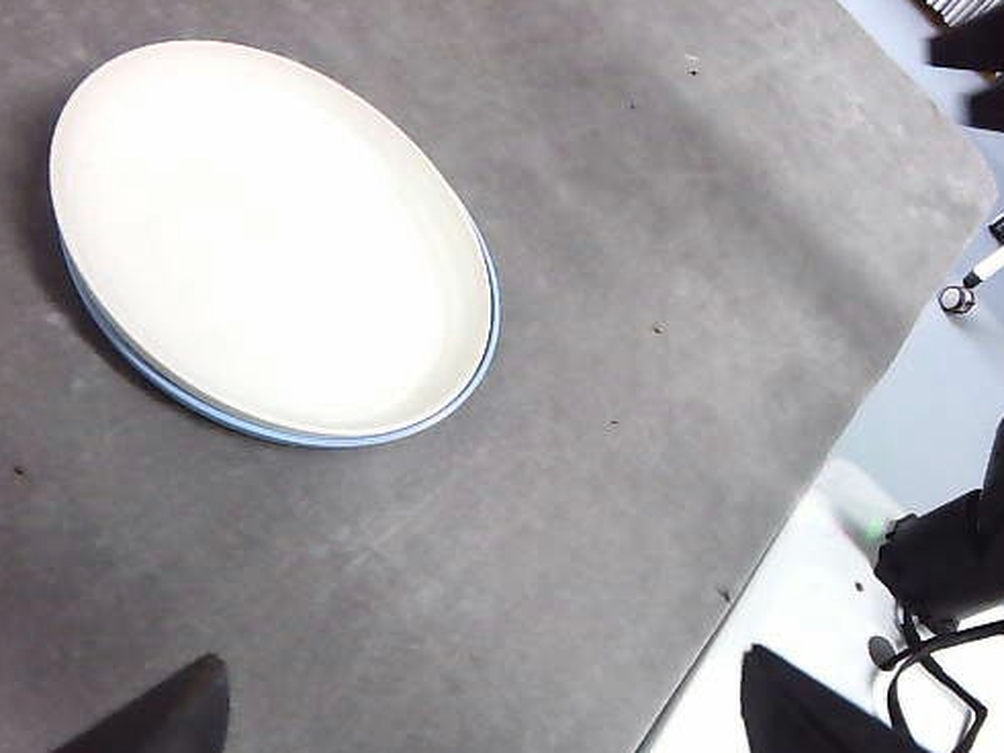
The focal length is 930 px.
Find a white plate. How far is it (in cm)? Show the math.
Position in the image: (266, 238)
Edge pixels: (67, 99), (465, 397)
Span in pixels = sqrt((465 - 67)^2 + (397 - 99)^2) = 497 px
True span: about 21.2 cm
Depth = focal length * true span / span in pixels = 930 * 21.2 / 497 = 39.7 cm
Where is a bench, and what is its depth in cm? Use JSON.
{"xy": [434, 578], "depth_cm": 40.5}
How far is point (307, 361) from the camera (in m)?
0.42
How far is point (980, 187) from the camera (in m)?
0.84
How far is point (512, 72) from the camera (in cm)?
59.4
